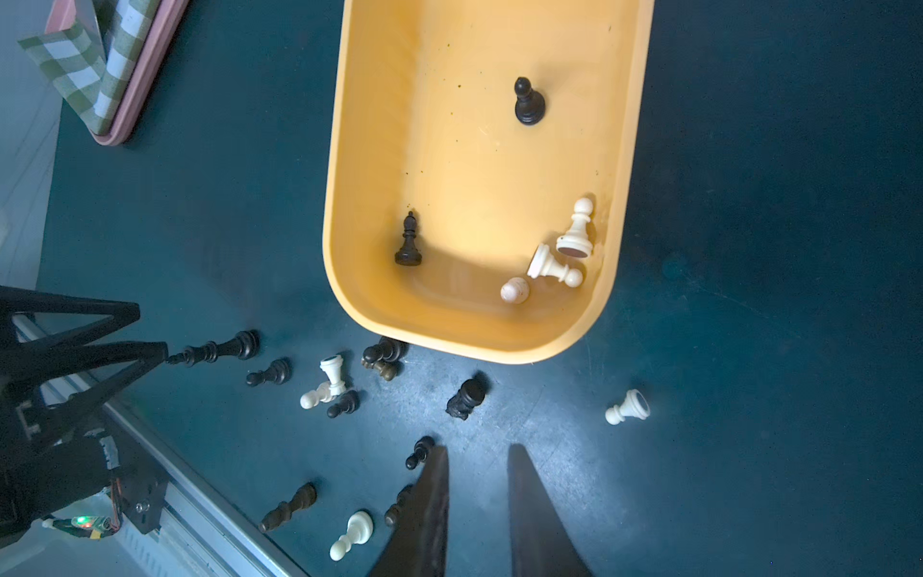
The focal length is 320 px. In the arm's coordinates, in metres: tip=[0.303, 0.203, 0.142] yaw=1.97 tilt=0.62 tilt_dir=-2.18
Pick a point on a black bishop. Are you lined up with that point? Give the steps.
Black bishop: at (409, 242)
Where the gripper would land if lowered vertically: (536, 374)
Offset right in the picture ≈ -0.089 m
Offset up in the picture ≈ 0.087 m
Picture right, in the arm's axes = (cos(yaw), sin(yaw)) = (cos(1.97), sin(1.97)) = (-0.389, 0.921)
Picture up, in the arm's axes = (-sin(yaw), cos(yaw)) = (-0.921, -0.389)
Move = offset right × picture right + offset up × picture up = -0.089 × (-0.389, 0.921) + 0.087 × (-0.921, -0.389) = (-0.046, -0.116) m
New position = tip + move = (0.303, 0.203) + (-0.046, -0.116) = (0.257, 0.087) m
Distance to move = √((-0.046)² + (-0.116)²) = 0.125 m
Lined up (within 0.02 m)? 0.125 ≥ 0.02, so no
